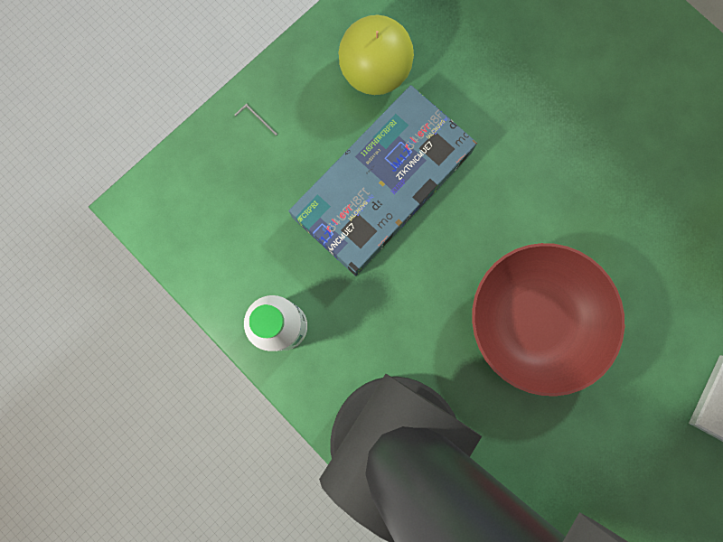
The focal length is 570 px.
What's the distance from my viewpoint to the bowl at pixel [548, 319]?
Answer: 24 inches
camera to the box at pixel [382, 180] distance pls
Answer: 24 inches
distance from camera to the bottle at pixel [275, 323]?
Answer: 20 inches
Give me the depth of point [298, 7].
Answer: 59 inches
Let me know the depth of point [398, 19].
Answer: 26 inches
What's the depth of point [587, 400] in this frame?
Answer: 24 inches
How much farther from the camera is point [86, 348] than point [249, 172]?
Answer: 29 inches
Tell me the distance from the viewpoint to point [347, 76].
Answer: 24 inches
